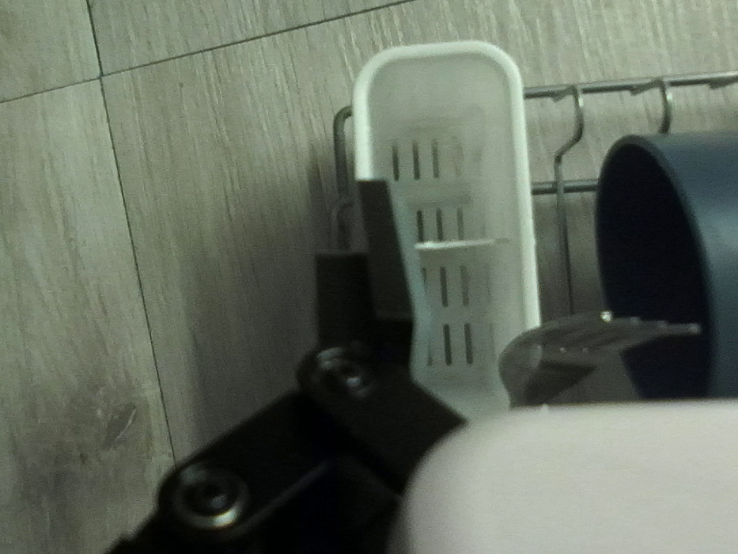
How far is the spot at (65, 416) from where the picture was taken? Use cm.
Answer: about 34.8 cm
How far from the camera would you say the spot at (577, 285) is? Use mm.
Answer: about 334 mm
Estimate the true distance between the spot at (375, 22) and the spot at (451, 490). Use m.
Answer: about 0.288 m
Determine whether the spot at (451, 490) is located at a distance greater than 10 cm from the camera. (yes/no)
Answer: no
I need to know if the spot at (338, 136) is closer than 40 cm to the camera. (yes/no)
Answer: yes
